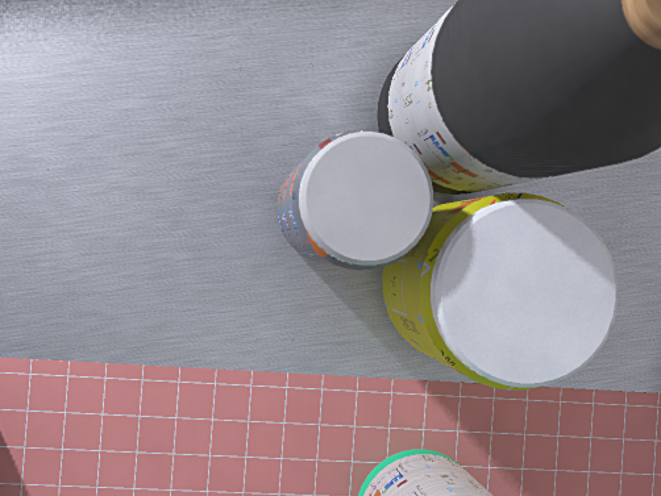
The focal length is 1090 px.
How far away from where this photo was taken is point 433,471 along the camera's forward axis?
0.544 metres

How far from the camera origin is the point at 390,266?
57.3cm

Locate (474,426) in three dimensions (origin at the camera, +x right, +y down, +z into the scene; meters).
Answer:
(0.080, 0.100, 0.607)

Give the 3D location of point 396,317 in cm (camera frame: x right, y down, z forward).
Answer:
(3.5, 3.6, 56.7)

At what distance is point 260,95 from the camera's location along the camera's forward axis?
0.595 meters

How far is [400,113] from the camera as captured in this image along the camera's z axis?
0.526 metres

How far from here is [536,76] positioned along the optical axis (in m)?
0.351

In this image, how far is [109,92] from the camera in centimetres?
58.7

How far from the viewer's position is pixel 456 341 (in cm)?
46.5

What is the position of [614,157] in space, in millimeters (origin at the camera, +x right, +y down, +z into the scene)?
(98, -31, 371)

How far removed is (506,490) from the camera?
609 mm

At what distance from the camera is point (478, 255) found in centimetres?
46.6
